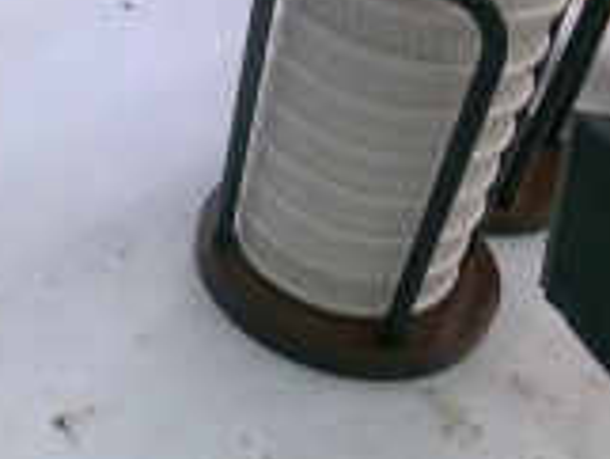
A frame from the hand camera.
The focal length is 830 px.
The camera sees the surface at (267, 343) at a depth of 26.7 cm.
The depth of the surface at (339, 5) is 21.5 cm.
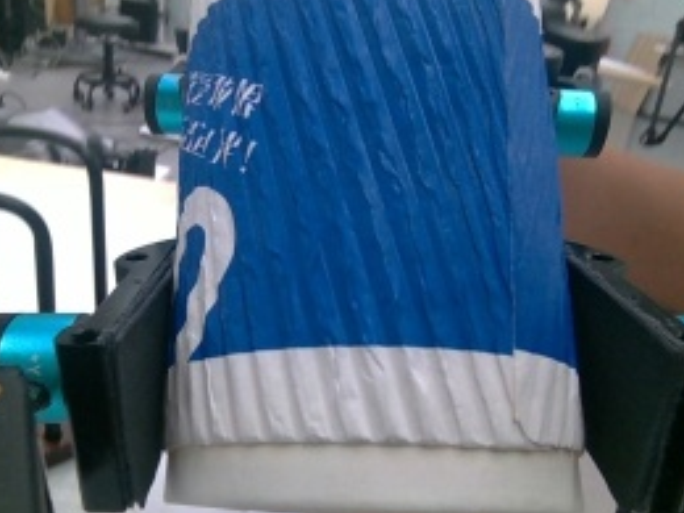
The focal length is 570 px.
The camera sees the surface at (551, 419) at a depth of 7.8 cm.
The depth of the surface at (340, 51) is 8.4 cm.
